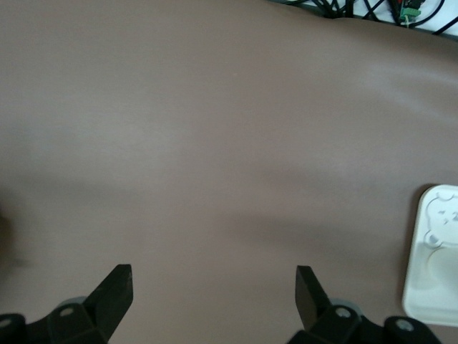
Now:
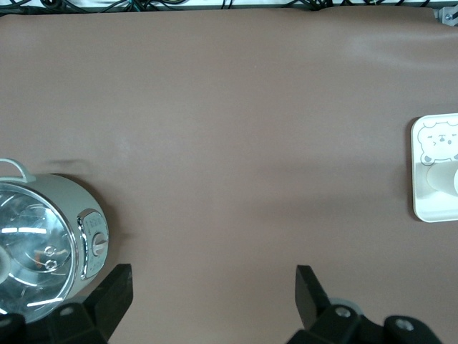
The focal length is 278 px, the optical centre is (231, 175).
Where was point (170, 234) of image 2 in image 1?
[79, 272]
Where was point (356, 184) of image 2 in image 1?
[335, 254]
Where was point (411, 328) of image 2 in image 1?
on the gripper
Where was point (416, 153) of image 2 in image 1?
[421, 229]
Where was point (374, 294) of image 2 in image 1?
out of view
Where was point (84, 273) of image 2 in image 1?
out of view
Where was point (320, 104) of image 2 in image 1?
[310, 142]
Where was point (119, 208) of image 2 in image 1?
[16, 224]
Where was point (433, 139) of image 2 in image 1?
[445, 216]
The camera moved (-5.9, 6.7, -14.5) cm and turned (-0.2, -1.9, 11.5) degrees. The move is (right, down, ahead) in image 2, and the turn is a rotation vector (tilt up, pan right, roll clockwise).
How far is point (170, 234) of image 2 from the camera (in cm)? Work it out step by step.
In image 1: (79, 272)
Lens distortion: small
With the camera's turn undone = (79, 272) rotated by (0.2, 1.9, -11.5) degrees = (113, 296)
Disparity in y = 296 - 234 = 62 px
Pixels from centre = 296 - 175 = 121 px
Depth = (focal length * move down - pixels from centre * move ahead) / disparity = (278 * 6.7 - 121 * (-14.5)) / 62 = (1862.6 - (-1754.5)) / 62 = 3617.1 / 62 = 58.3 cm
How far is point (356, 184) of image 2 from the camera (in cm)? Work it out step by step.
In image 1: (335, 254)
Lens distortion: small
With the camera's turn undone = (335, 254) rotated by (0.2, 1.9, -11.5) degrees = (359, 231)
Disparity in y = 231 - 184 = 47 px
Pixels from centre = 231 - 175 = 56 px
Depth = (focal length * move down - pixels from centre * move ahead) / disparity = (278 * 6.7 - 56 * (-14.5)) / 47 = (1862.6 - (-812)) / 47 = 2674.6 / 47 = 56.9 cm
